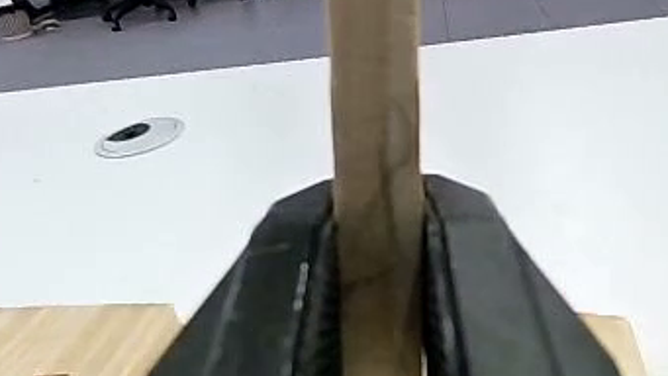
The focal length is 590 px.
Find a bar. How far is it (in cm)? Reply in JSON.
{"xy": [377, 196], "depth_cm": 7.8}
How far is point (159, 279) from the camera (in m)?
0.25
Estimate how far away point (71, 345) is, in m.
0.18
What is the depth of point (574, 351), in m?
0.06
